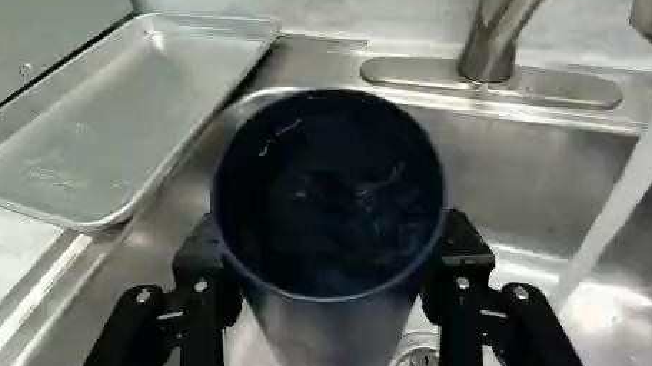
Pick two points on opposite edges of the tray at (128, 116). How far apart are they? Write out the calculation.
Physical span ≈ 33.9 cm
Edges: (2, 205), (269, 18)
Span in the image = √((269 − 2)² + (205 − 18)²) = 326 px
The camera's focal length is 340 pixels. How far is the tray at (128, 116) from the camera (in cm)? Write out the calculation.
Distance from the camera = focal length × physical span ÷ span in the image = 340 × 33.9 ÷ 326 = 35.4 cm
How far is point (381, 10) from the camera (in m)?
0.432
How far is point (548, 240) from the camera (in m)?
0.406
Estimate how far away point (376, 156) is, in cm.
14.7
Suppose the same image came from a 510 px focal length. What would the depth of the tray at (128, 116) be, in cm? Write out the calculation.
Distance from the camera = focal length × physical span ÷ span in the image = 510 × 33.9 ÷ 326 = 53.0 cm
